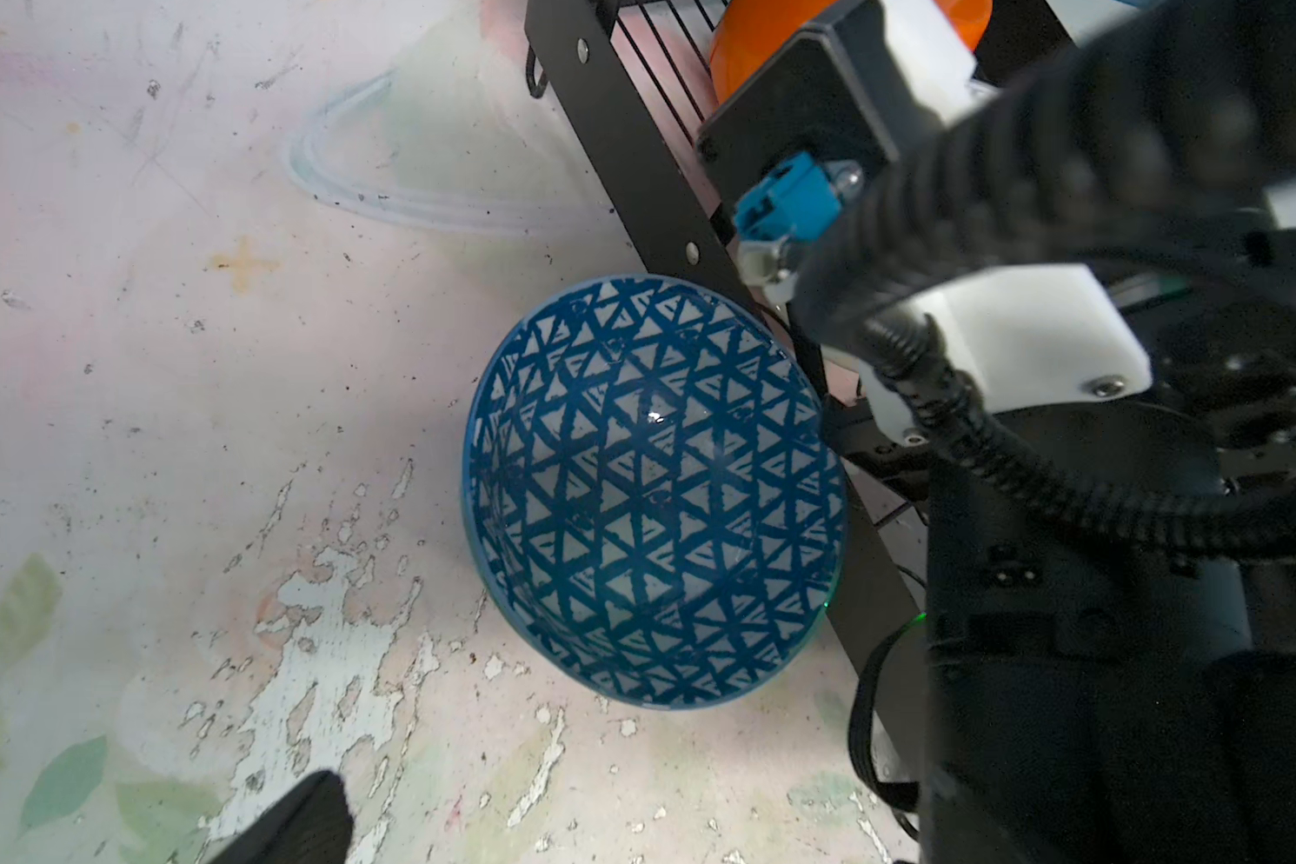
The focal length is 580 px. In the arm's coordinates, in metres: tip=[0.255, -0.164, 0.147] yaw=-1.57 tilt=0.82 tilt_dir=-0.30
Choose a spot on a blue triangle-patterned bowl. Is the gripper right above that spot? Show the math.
Blue triangle-patterned bowl: pixel (653, 489)
Going straight down, the gripper lands at: (508, 714)
Error right in the image ~ 0.042 m
Error up in the image ~ 0.073 m
Image right, in the arm's axes = (cos(yaw), sin(yaw)) = (cos(-1.57), sin(-1.57)) = (0.001, -1.000)
Image up, in the arm's axes = (-sin(yaw), cos(yaw)) = (1.000, 0.001)
Move = error right * image right + error up * image up = 0.042 * (0.001, -1.000) + 0.073 * (1.000, 0.001) = (0.073, -0.042) m
New position = tip + move = (0.255, -0.164) + (0.073, -0.042) = (0.328, -0.206) m
Length of the move = sqrt(0.073**2 + (-0.042)**2) = 0.084 m
Lined up (within 0.02 m)? 0.084 >= 0.02, so no
